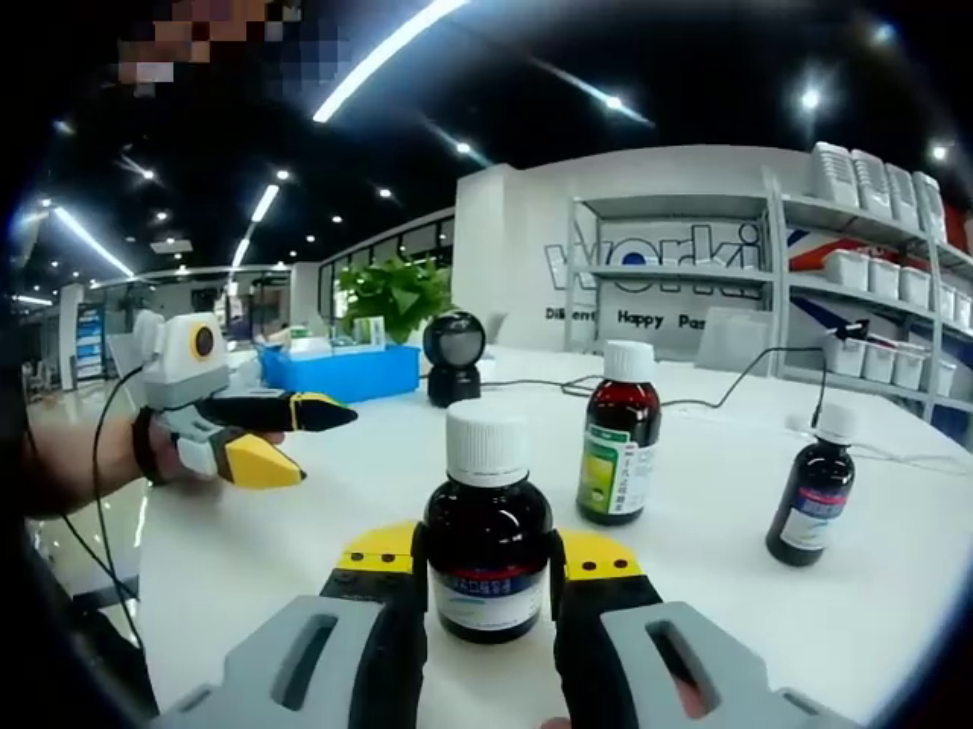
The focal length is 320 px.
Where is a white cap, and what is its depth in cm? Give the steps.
Location: (484, 433)
Endpoints: (447, 443), (526, 443)
Span in the image = 526 − 447 = 79 px
Real span ≈ 2.3 cm
Depth = focal length × real span ÷ span in the image = 320 × 2.3 ÷ 79 = 9.3 cm
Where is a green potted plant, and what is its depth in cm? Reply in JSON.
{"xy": [403, 292], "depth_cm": 74.7}
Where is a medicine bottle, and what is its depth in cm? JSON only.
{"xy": [488, 517], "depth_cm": 8.9}
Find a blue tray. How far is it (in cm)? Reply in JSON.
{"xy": [367, 375], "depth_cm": 47.4}
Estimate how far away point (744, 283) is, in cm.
185.4
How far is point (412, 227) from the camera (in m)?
4.705
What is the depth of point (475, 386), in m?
0.466
